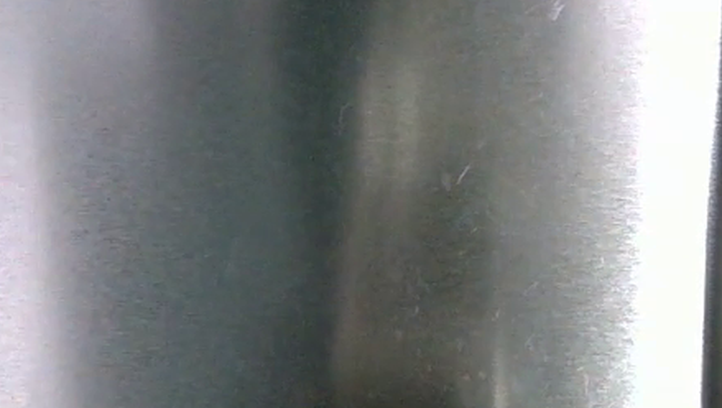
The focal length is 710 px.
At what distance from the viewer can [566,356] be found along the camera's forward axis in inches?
4.03

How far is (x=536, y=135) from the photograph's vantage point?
104 mm

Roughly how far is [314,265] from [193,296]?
0.019 metres

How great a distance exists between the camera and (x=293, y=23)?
106 mm

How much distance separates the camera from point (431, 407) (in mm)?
102

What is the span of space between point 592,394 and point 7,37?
101 mm

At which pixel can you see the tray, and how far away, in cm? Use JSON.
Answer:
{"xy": [68, 181], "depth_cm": 10.6}

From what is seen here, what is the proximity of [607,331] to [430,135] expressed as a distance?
3.8 cm

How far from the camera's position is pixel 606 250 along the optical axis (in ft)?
0.338

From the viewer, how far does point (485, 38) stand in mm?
105

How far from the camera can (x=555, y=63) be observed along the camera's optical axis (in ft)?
0.343

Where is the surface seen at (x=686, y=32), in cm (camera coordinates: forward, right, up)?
(10.4, 4.7, 2.5)

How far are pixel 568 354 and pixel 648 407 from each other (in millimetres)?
14

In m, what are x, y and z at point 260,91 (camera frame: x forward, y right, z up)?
(0.105, -0.015, 0.016)

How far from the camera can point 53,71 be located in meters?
0.106
